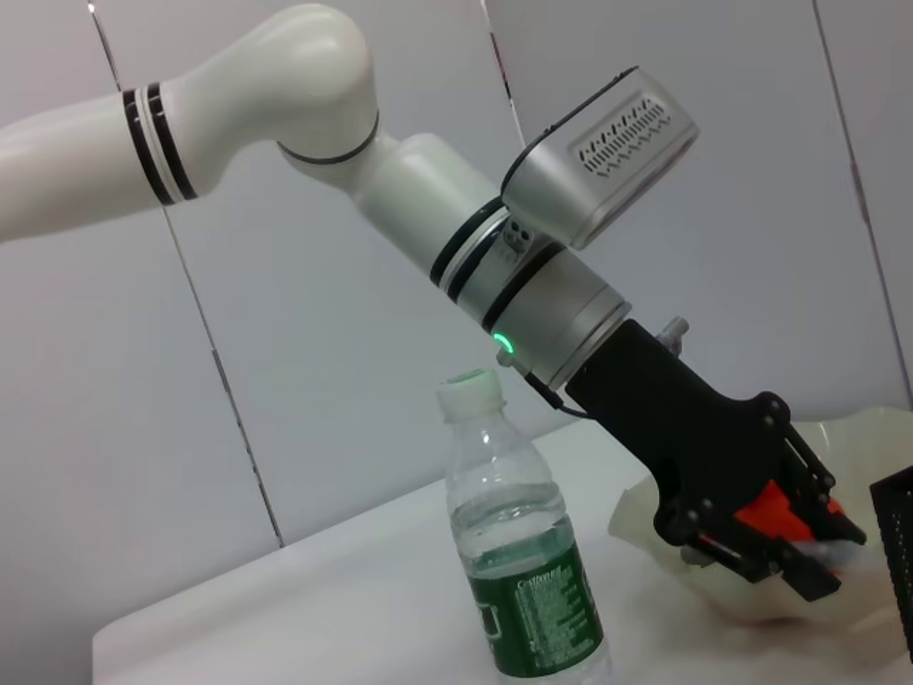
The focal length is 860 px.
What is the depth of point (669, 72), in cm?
77.5
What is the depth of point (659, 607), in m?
0.522
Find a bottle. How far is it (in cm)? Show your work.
Location: (511, 528)
Endpoints: (458, 551), (567, 519)
Size in the image = √((567 - 458)² + (551 - 519)²) = 114 px
True size ≈ 5.7 cm
Depth = focal length × true size / size in the image = 860 × 5.7 / 114 = 43.0 cm
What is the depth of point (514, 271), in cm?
41.6
